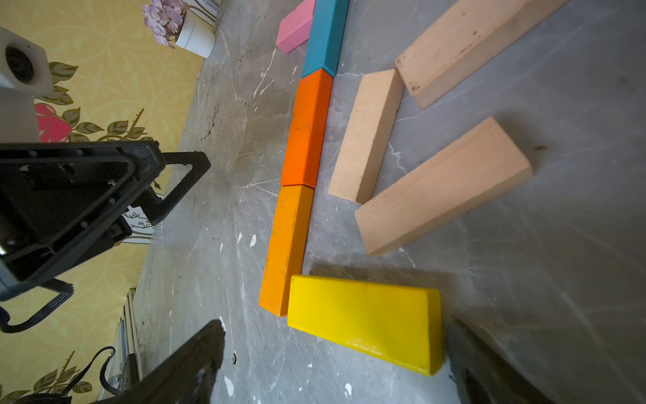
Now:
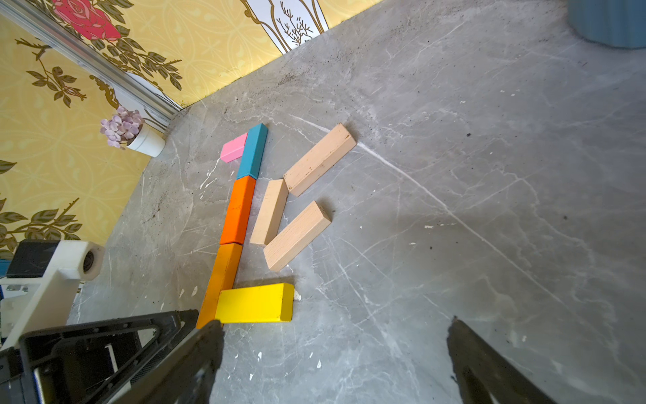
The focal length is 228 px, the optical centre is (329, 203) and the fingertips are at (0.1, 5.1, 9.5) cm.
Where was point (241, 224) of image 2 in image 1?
[311, 156]
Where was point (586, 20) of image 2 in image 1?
out of view
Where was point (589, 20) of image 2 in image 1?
out of view
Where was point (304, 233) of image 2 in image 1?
[464, 196]
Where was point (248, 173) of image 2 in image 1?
[321, 65]
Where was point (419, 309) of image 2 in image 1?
out of view
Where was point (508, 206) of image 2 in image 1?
out of view
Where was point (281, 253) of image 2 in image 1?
[399, 228]
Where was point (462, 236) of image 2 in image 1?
out of view
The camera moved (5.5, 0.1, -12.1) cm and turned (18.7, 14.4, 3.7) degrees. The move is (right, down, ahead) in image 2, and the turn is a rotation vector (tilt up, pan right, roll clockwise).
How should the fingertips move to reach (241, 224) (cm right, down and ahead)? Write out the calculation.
Same point in image 1: (311, 156)
Lens distortion: small, but non-square pixels can throw off triangulation
Depth by eye ≈ 29.0 cm
Right of the camera ≈ -11.3 cm
Down from the camera ≈ 2.5 cm
Offset = (right, down, depth) - fingertips = (-11.3, 2.5, 29.0) - (0.1, 5.1, 9.5) = (-11.4, -2.6, 19.5) cm
Between the fingers? no
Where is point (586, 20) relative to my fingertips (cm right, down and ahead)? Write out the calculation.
Same point in image 1: out of view, so can't triangulate
Depth by eye ≈ 16.1 cm
Right of the camera ≈ 18.2 cm
Down from the camera ≈ -12.2 cm
Offset = (right, down, depth) - fingertips = (18.2, -12.2, 16.1) - (0.1, 5.1, 9.5) = (18.1, -17.3, 6.6) cm
Between the fingers? no
